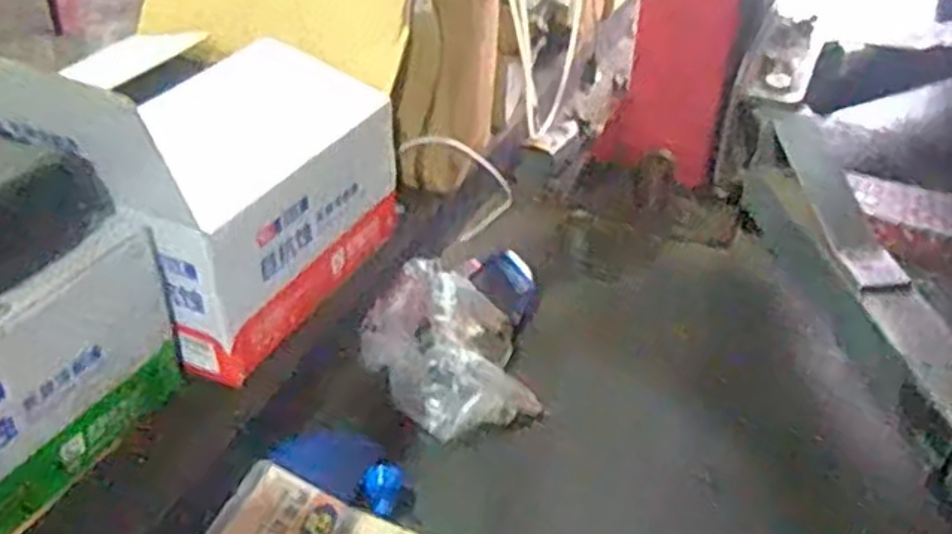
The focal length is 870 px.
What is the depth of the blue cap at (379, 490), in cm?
116.0
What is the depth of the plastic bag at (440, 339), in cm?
132.0
